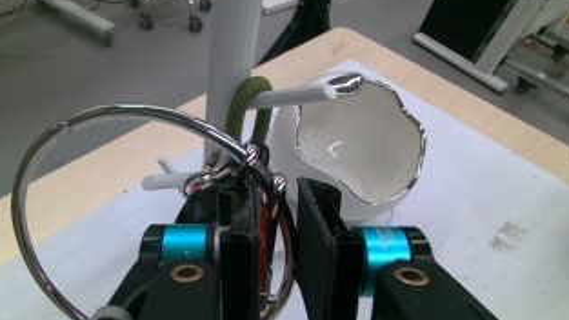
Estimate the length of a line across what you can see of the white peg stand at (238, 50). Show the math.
Physical span ≈ 1.9 cm
Edge pixels: (210, 49), (256, 52)
Span in the image = √((256 - 210)² + (52 - 49)²) = 46 px
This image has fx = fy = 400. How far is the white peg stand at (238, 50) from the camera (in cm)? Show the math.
Distance from the camera = focal length × physical span / span in the image = 400 × 1.9 / 46 = 16.5 cm
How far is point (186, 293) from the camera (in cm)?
6.5
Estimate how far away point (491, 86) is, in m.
1.821
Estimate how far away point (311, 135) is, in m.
0.382
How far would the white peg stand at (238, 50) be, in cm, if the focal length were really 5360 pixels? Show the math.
Distance from the camera = focal length × physical span / span in the image = 5360 × 1.9 / 46 = 221.4 cm
